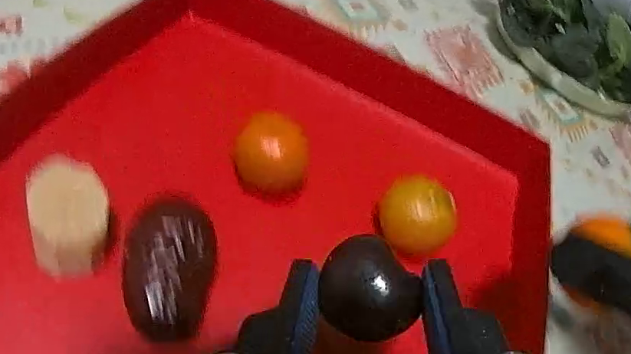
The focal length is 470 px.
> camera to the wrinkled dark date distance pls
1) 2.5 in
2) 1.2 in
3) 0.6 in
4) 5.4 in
4
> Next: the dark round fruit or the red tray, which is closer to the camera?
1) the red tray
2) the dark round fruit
2
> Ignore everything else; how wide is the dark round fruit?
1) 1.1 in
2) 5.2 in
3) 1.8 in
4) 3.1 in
1
